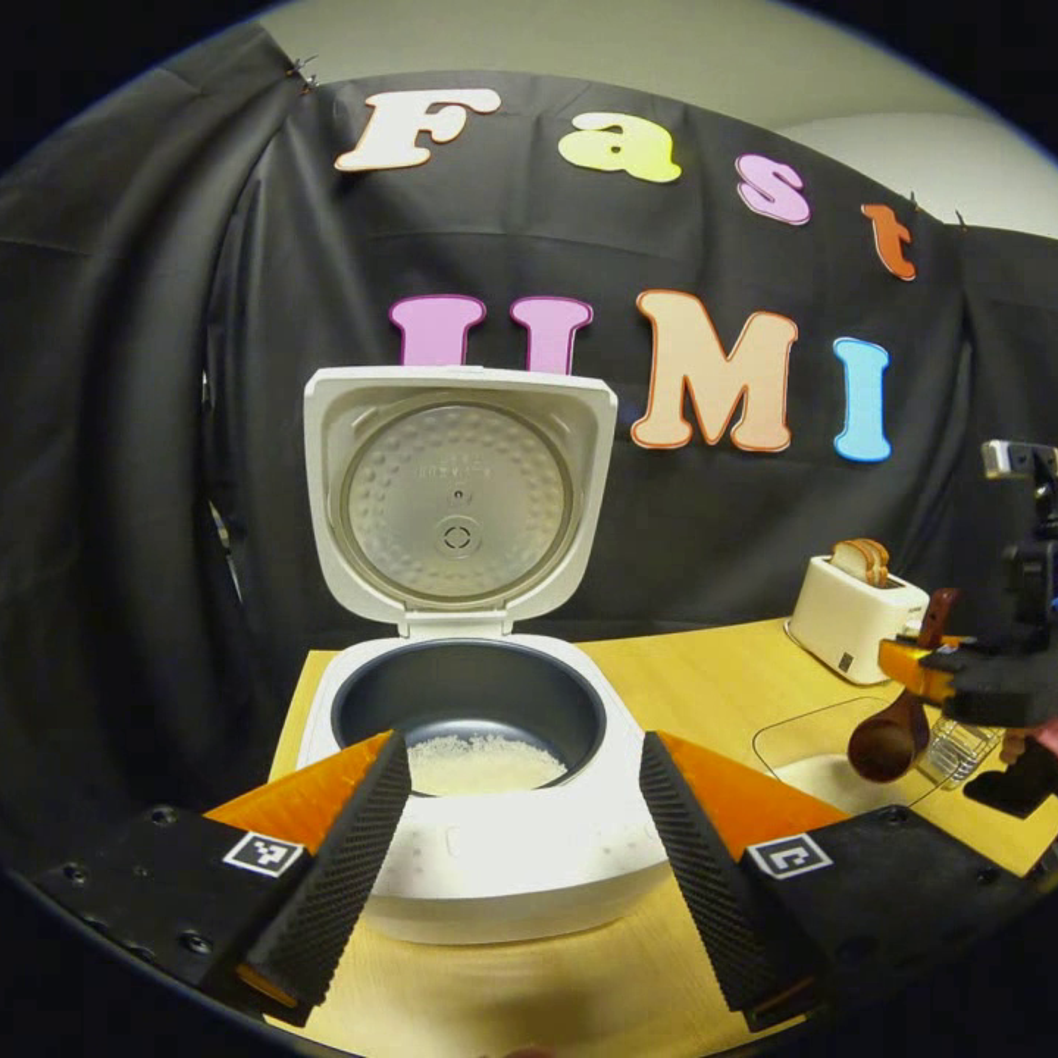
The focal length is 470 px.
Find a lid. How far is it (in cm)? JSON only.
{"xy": [454, 450], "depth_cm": 32.7}
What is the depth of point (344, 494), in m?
0.330
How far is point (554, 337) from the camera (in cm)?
64.3
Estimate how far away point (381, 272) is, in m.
0.578
